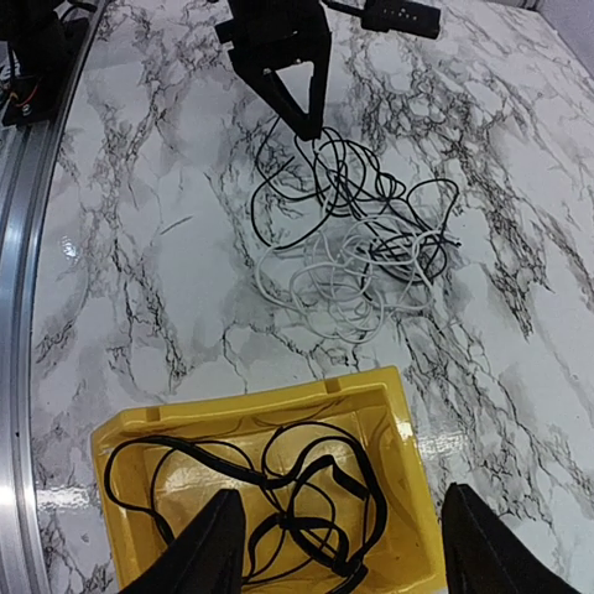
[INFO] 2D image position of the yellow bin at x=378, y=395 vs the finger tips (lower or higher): higher
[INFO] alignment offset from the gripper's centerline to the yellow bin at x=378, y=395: 1.8cm to the right and 5.4cm down
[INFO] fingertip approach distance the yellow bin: 11.0cm
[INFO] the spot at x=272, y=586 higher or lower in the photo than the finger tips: lower
